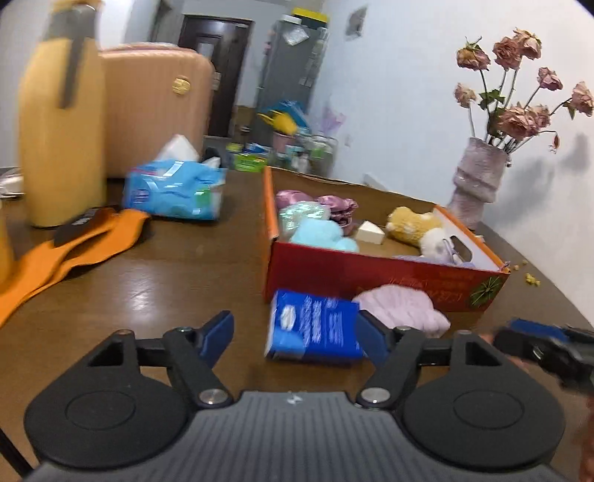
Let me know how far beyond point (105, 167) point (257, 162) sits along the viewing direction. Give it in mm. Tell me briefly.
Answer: Subtracting the depth of point (105, 167) from that of point (257, 162) gives 2252 millimeters.
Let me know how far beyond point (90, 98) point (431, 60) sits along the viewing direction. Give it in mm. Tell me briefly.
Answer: Subtracting the depth of point (90, 98) from that of point (431, 60) gives 766 millimeters.
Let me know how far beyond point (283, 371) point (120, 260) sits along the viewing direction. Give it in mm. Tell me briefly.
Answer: Subtracting the depth of point (283, 371) from that of point (120, 260) gives 56 millimeters.
